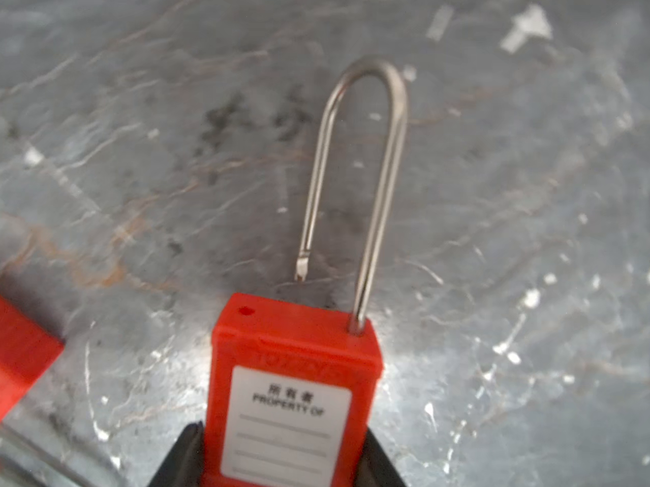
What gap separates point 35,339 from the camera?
9.6cm

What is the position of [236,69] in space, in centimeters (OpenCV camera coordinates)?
(-2.4, -4.4, 9.0)

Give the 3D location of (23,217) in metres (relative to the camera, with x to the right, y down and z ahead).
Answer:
(-0.092, -0.007, 0.092)

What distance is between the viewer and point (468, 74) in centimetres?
9.8

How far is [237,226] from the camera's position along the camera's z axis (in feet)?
0.33

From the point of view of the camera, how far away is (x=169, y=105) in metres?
0.09

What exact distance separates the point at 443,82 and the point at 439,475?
12.8 cm

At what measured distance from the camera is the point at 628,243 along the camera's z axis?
0.12 metres

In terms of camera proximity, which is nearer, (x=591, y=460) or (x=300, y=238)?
(x=300, y=238)

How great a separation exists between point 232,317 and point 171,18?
74 mm

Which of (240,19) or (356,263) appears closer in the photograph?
(240,19)

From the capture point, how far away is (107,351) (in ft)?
0.35

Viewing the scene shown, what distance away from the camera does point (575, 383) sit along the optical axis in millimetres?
130

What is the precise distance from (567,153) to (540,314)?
47 millimetres

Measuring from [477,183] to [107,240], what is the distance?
11.1 cm

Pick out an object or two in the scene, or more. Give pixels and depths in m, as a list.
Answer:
- red padlock (290,352): 0.074 m

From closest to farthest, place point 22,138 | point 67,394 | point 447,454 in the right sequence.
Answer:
point 22,138 < point 67,394 < point 447,454

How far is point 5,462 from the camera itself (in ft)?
0.37
